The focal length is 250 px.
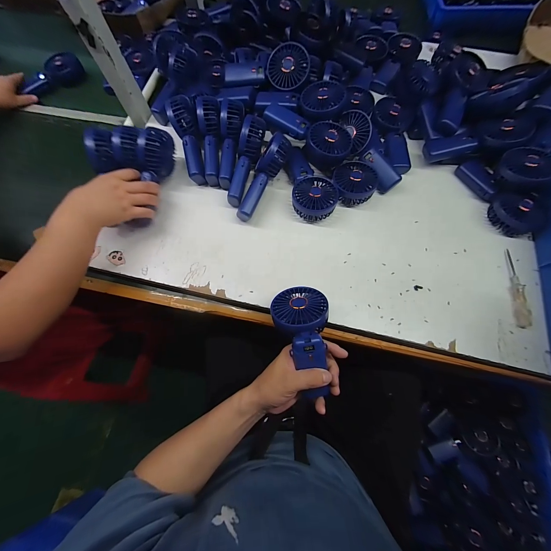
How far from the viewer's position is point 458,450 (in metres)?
0.662

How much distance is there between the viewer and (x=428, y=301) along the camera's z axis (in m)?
0.447

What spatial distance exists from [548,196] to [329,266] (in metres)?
0.413

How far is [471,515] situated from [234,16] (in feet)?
4.699

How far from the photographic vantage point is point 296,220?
50.6 cm

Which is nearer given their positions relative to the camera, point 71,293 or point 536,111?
point 71,293

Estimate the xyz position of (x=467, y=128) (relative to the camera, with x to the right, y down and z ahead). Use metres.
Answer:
(0.401, -0.307, 0.525)

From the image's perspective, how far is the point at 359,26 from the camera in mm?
674

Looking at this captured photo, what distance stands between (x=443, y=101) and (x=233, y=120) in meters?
0.440

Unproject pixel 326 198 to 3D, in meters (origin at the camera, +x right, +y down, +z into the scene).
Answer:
(0.098, -0.145, 0.476)

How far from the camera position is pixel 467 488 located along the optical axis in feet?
2.127

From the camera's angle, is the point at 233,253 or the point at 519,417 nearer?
the point at 233,253

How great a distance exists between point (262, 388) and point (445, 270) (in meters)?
0.394

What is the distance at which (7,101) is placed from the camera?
2.095ft

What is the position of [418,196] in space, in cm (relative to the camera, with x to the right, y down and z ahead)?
(30.0, -16.6, 52.7)

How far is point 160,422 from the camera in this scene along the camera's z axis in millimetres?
1064

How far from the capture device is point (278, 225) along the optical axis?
1.660 feet

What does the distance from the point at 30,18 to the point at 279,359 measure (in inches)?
55.40

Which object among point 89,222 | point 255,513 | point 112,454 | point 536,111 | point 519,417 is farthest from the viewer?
point 112,454

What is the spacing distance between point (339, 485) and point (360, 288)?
32.7 centimetres

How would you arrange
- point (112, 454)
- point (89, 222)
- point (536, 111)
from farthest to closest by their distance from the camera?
point (112, 454) → point (536, 111) → point (89, 222)

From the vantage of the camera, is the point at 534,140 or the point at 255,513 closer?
the point at 255,513

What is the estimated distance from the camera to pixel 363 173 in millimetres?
486
